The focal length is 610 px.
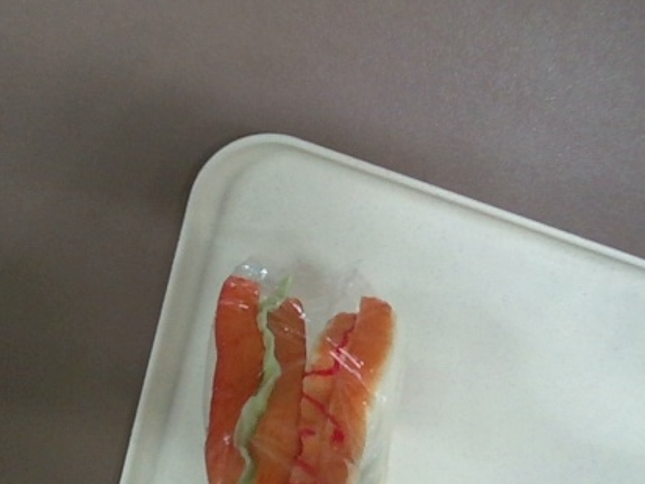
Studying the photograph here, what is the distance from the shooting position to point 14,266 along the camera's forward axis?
0.28 metres

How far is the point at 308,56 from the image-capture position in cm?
24.4

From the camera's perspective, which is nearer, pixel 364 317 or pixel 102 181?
pixel 364 317

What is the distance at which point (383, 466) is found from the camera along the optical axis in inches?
10.68

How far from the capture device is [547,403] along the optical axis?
0.26 metres

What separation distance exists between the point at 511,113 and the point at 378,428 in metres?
0.15

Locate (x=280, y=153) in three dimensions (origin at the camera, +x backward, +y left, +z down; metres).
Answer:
(-0.249, 0.016, -0.035)

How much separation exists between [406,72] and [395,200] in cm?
5.0

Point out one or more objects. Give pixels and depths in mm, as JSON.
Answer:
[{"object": "tray", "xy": [564, 409], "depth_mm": 257}, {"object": "sandwich", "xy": [299, 448], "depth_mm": 141}]

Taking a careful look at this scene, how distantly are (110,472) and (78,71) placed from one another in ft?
0.60

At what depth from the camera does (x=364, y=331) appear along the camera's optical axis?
18.9 centimetres

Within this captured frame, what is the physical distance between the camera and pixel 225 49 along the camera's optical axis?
248 mm

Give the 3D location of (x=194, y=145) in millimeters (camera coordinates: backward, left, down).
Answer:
(-256, 52, -39)

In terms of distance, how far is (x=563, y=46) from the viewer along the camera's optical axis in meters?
0.23

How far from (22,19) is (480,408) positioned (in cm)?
24.8

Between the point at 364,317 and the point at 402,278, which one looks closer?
the point at 364,317

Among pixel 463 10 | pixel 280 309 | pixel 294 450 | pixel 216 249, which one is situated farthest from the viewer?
pixel 216 249

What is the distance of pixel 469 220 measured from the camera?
9.71 inches
